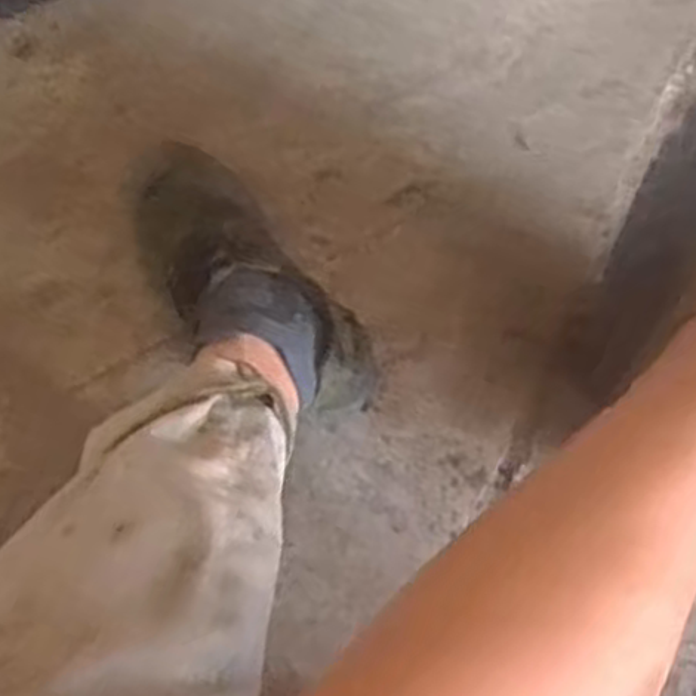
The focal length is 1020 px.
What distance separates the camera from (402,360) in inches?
29.85

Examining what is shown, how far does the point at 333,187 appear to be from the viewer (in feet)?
2.69

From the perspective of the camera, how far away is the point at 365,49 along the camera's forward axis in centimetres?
87.4

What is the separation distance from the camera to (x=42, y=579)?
0.48 m

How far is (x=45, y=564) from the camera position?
0.48 metres

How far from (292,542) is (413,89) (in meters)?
0.39

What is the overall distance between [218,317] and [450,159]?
0.894 ft

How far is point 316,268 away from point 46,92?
0.942 feet

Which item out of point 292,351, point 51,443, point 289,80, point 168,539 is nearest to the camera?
point 168,539

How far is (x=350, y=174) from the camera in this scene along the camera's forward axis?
0.82 m

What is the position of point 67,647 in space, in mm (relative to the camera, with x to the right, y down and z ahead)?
(-120, 129, 437)

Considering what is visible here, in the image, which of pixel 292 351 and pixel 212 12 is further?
pixel 212 12

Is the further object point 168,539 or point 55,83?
point 55,83

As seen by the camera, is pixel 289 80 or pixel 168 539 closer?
pixel 168 539

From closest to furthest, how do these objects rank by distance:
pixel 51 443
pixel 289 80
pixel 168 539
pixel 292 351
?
pixel 168 539, pixel 292 351, pixel 51 443, pixel 289 80

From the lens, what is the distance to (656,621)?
0.30m

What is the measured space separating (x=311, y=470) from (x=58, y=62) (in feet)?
1.39

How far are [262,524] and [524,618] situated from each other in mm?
299

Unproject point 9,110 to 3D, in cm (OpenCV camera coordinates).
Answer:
(-28.6, -20.1, 87.1)

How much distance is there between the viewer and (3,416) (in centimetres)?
76.3

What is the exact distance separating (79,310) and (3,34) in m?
0.28

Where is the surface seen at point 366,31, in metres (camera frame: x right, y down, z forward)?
(0.016, -0.270, 0.879)

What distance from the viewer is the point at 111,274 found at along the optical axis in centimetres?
79.6
